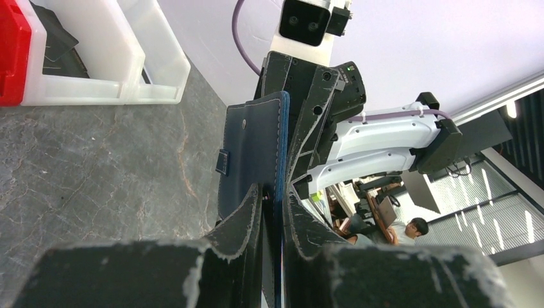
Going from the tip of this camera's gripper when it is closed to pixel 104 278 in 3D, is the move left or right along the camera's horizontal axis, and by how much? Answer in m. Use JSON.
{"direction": "left", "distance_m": 0.019}

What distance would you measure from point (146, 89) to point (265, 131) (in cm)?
30.8

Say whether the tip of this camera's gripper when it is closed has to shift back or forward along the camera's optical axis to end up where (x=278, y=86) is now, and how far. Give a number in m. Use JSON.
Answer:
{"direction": "forward", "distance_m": 0.092}

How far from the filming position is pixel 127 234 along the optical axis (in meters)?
0.30

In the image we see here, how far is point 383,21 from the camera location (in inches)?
25.21

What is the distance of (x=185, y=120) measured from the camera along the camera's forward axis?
0.51m

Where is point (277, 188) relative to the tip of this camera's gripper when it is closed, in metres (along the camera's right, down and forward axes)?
(0.002, -0.004, -0.028)

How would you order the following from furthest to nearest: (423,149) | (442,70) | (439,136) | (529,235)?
(529,235) → (442,70) → (423,149) → (439,136)

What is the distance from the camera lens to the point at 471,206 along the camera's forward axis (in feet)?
14.95

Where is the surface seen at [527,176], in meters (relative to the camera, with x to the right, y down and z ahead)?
(3.790, 0.322, 4.142)

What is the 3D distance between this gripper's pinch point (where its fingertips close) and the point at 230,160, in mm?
43

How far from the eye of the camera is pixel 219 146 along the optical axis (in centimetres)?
58.8

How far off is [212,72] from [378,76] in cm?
42.9

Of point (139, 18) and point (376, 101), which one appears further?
point (376, 101)

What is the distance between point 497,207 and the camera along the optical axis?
434.4 cm

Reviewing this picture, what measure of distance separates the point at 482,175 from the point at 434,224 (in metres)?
1.21

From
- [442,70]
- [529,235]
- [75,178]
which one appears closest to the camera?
[75,178]

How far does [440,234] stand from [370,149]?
502.2 cm

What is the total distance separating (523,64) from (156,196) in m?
0.90

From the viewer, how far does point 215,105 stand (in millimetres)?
668

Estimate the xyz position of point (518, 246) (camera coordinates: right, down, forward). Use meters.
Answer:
(3.448, 1.303, 3.921)

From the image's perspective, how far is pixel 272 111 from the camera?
13.3 cm

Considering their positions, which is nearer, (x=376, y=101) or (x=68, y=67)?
(x=68, y=67)

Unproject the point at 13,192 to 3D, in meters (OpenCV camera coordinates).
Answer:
(-0.221, 0.032, 0.230)

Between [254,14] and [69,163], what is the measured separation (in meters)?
0.51

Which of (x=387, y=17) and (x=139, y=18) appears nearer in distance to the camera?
(x=139, y=18)

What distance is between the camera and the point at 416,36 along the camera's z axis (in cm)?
65.8
